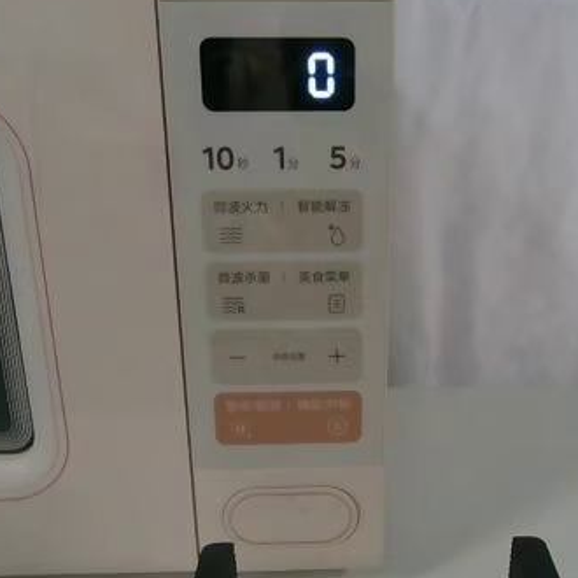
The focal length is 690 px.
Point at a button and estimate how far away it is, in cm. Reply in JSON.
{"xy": [289, 515], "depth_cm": 29.3}
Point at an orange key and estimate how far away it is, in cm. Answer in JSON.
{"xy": [289, 419], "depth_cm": 27.8}
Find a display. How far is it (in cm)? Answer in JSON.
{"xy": [275, 76], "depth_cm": 23.5}
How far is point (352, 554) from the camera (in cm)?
30.2
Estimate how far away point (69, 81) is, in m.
0.233
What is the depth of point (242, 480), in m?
0.286
